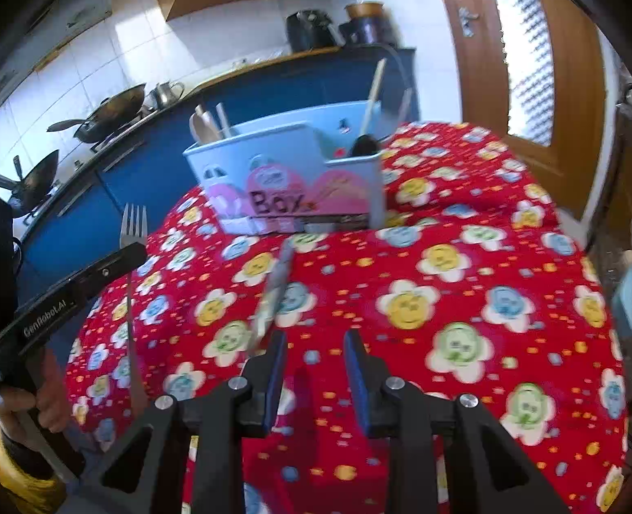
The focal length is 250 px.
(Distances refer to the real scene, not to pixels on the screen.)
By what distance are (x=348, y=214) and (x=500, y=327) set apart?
15.6 centimetres

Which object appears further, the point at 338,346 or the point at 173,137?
the point at 173,137

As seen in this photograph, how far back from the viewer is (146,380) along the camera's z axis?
0.161 m

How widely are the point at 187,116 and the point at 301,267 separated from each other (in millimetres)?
693

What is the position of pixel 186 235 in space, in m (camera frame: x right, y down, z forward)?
(-0.178, -0.031, 0.310)

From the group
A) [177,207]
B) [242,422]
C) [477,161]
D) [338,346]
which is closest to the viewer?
[242,422]

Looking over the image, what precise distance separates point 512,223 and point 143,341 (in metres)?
0.394

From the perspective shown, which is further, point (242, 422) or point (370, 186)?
point (370, 186)

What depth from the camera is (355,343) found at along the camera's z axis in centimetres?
10.6

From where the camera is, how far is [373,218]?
22.3cm

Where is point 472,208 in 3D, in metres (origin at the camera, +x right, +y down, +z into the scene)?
(0.167, -0.054, 0.226)

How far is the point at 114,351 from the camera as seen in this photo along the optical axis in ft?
0.634

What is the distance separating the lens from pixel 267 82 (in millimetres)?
700

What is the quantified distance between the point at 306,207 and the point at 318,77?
0.889 meters

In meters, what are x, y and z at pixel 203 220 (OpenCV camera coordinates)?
(-0.168, -0.056, 0.347)

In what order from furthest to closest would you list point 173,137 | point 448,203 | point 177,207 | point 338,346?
1. point 173,137
2. point 177,207
3. point 448,203
4. point 338,346

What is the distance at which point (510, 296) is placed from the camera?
134mm

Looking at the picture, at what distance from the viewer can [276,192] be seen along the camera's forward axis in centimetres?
21.8

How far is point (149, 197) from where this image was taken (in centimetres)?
62.5

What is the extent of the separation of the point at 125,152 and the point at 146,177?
0.108 metres

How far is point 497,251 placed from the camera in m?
0.163

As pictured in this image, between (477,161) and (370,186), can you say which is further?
(477,161)

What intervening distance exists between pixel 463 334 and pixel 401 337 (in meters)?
0.040
